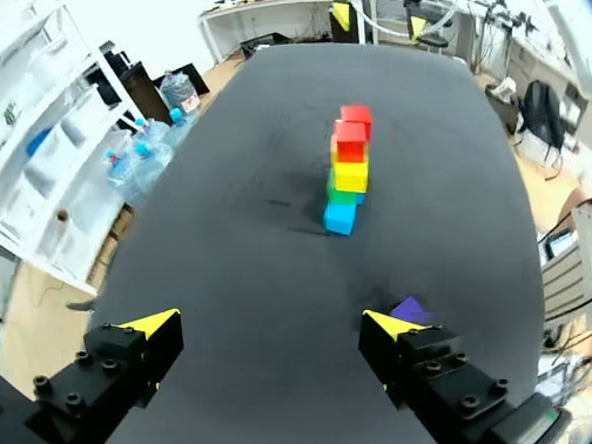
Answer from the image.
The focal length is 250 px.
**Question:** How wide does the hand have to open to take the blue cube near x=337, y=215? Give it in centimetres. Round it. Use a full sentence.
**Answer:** A grasp on the blue cube near x=337, y=215 requires a jaw opening of about 4cm.

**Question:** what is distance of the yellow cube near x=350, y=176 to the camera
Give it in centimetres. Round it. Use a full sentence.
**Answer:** The yellow cube near x=350, y=176 is at a depth of 24cm.

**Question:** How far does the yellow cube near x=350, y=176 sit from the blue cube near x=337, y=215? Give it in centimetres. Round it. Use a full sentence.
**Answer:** The blue cube near x=337, y=215 and the yellow cube near x=350, y=176 sit about 6cm from each other.

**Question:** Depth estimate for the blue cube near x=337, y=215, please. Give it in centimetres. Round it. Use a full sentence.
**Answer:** The blue cube near x=337, y=215 lies at roughly 28cm from the camera.

